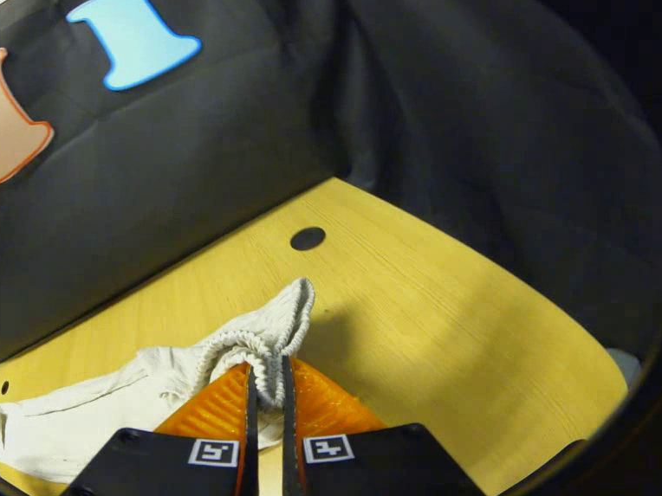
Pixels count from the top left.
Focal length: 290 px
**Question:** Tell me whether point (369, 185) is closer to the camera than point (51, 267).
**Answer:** no

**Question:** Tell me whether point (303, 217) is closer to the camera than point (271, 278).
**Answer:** no

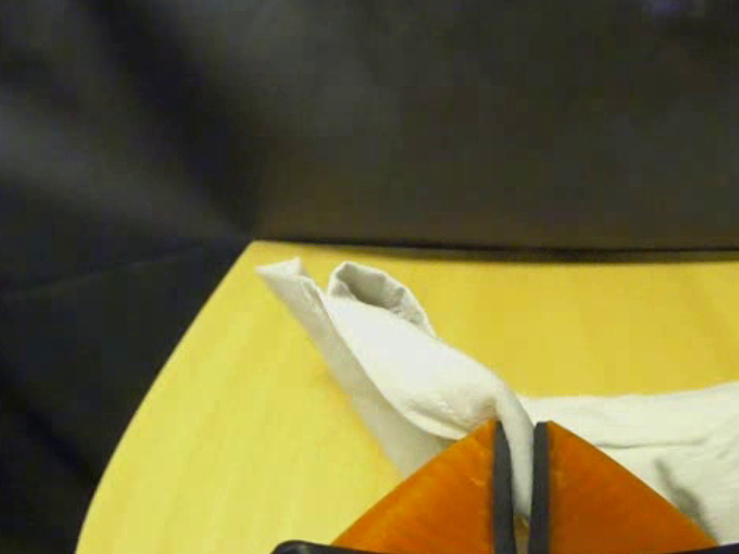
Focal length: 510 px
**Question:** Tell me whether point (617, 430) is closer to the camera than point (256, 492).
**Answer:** yes

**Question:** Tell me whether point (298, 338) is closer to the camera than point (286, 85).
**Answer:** no

